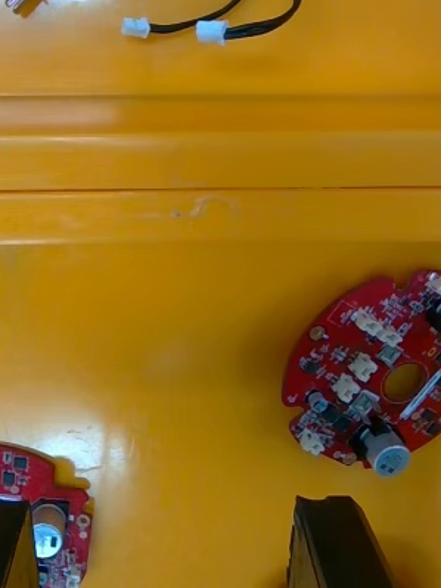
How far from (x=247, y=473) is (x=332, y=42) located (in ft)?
0.601

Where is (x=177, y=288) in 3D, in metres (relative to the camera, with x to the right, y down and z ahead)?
(-0.017, -0.002, 0.228)

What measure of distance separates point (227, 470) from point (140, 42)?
183mm

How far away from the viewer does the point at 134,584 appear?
287mm

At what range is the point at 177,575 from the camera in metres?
0.287

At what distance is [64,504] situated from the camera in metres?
0.258

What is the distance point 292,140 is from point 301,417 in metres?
0.132

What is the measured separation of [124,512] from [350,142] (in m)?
0.197

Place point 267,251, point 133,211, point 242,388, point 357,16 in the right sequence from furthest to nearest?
1. point 242,388
2. point 267,251
3. point 357,16
4. point 133,211

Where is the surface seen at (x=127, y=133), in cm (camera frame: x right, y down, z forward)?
(-2.4, -4.2, 14.6)

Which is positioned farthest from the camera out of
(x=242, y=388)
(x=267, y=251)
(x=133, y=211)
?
(x=242, y=388)

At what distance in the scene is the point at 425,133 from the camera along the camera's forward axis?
0.154m

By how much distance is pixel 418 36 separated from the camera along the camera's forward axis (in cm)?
20.4

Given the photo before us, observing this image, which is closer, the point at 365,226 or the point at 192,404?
the point at 365,226

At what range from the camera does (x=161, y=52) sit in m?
0.196

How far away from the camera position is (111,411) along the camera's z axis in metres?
0.247

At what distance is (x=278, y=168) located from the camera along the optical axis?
0.152 metres

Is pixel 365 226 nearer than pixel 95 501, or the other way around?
pixel 365 226

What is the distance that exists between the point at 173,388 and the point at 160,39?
0.452 ft

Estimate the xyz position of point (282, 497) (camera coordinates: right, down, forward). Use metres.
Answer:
(0.028, 0.092, 0.275)

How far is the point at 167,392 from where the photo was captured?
0.246m

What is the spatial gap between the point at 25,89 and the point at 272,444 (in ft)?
0.585

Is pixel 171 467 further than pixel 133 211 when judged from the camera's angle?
Yes
